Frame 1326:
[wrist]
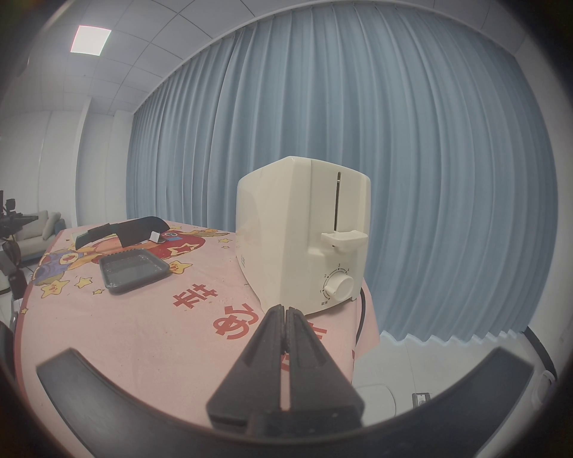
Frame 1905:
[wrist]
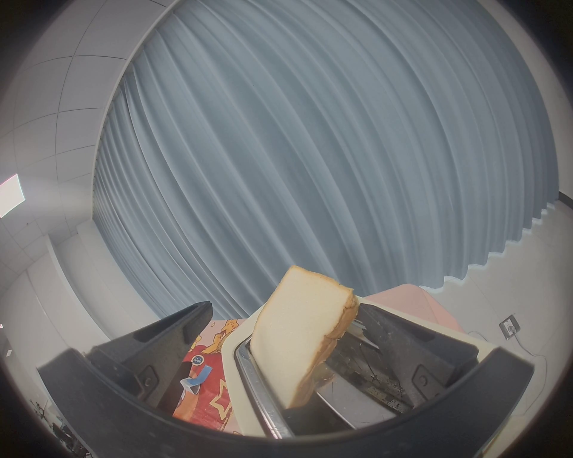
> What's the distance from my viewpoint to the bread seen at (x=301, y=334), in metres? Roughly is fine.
0.08
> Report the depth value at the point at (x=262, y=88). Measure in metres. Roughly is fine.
0.54
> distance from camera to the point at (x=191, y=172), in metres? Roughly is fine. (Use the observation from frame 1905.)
0.84
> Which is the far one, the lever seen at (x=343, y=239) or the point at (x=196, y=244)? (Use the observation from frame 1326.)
point at (x=196, y=244)
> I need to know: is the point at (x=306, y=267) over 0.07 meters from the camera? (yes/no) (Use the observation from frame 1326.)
yes
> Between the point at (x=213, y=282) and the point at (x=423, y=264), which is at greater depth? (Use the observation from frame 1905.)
point at (x=213, y=282)
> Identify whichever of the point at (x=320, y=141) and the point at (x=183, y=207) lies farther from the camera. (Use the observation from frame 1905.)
point at (x=183, y=207)
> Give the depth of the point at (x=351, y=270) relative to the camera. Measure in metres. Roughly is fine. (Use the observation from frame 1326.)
0.16
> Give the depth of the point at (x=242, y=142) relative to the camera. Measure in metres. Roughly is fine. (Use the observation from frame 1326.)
1.05
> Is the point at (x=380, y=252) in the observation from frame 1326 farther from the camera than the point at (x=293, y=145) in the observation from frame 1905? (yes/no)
yes
